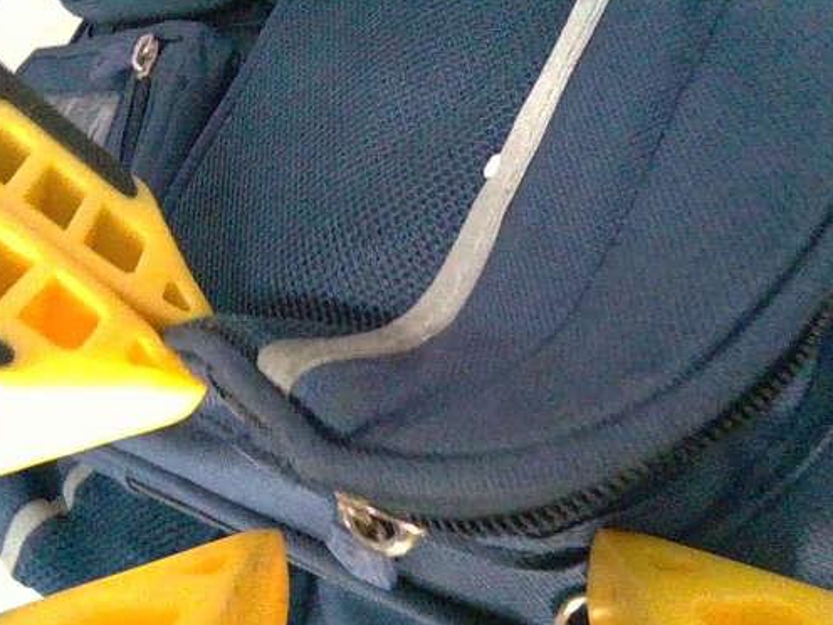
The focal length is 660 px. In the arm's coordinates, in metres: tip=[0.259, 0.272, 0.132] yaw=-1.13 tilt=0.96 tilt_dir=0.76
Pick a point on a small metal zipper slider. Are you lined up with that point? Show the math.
Small metal zipper slider: pixel (148, 49)
Going straight down, the gripper lands at: (469, 568)
Error right in the image ≈ -0.089 m
Error up in the image ≈ 0.140 m
Image right, in the arm's axes = (cos(yaw), sin(yaw)) = (cos(-1.13), sin(-1.13)) = (0.427, -0.904)
Image up, in the arm's axes = (-sin(yaw), cos(yaw)) = (0.904, 0.427)
Move = error right × image right + error up × image up = -0.089 × (0.427, -0.904) + 0.140 × (0.904, 0.427) = (0.089, 0.140) m
Goal = tip + move = (0.259, 0.272) + (0.089, 0.140) = (0.348, 0.412) m
Length of the move = √(0.089² + 0.140²) = 0.166 m
Lined up (within 0.02 m)? 0.166 ≥ 0.02, so no
